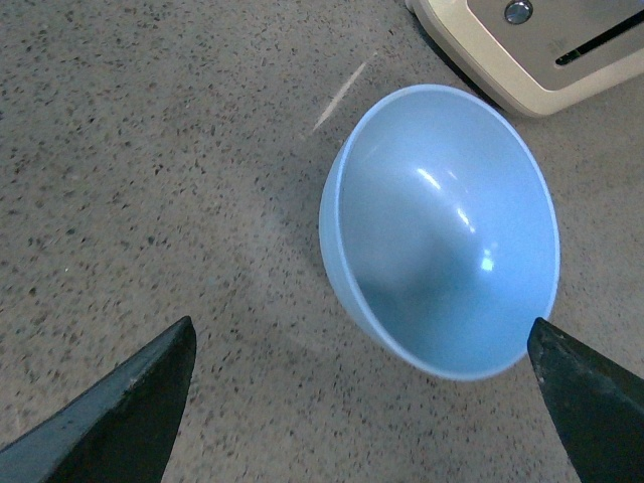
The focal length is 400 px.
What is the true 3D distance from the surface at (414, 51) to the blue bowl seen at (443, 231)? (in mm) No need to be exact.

approx. 140 millimetres

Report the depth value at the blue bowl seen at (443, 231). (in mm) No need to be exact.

approx. 231 millimetres

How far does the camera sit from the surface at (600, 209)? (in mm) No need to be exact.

approx. 366 millimetres

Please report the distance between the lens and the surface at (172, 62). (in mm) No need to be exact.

approx. 205 millimetres

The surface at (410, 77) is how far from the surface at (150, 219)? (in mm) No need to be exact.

approx. 197 millimetres

